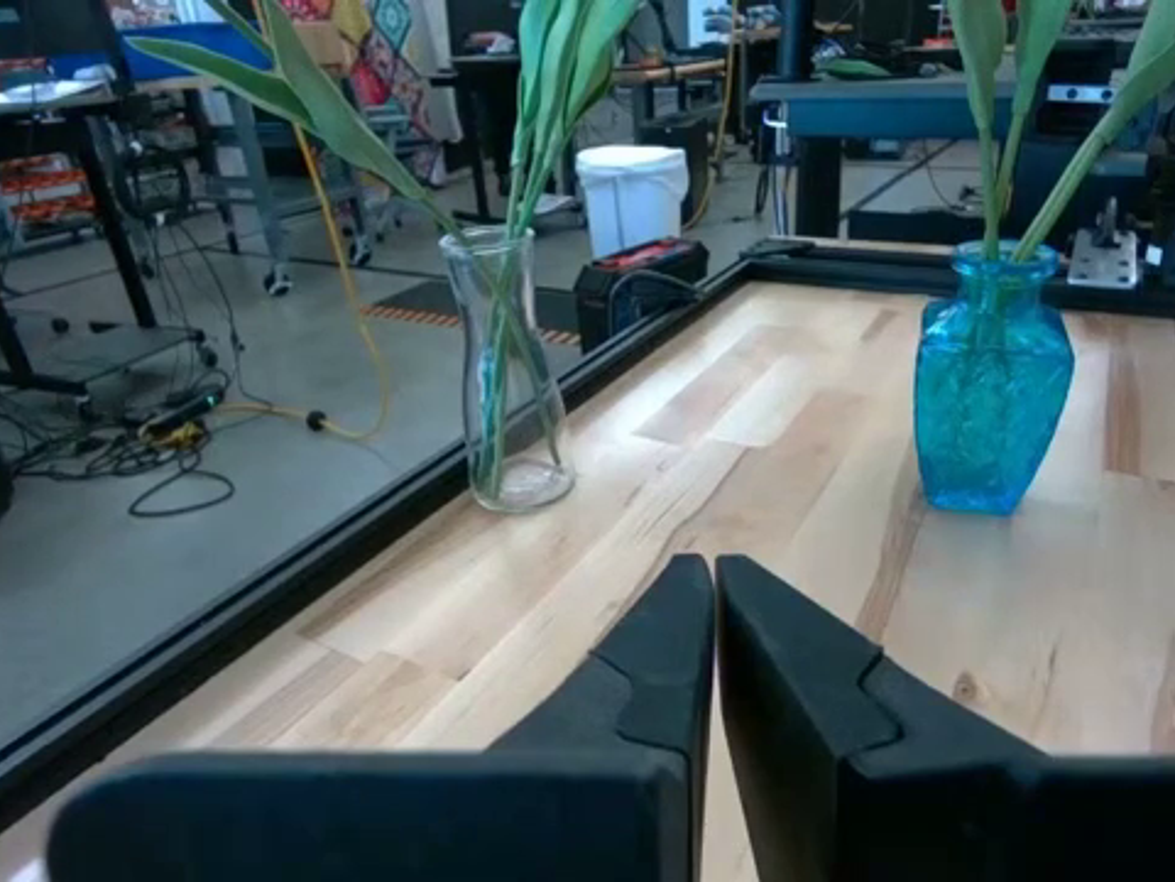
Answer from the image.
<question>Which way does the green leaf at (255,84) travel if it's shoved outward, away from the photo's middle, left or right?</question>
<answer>left</answer>
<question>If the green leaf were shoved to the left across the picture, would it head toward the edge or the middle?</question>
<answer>the edge</answer>
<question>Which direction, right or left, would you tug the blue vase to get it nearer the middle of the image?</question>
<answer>left</answer>
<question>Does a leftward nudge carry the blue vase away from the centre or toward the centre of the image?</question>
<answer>toward the centre</answer>
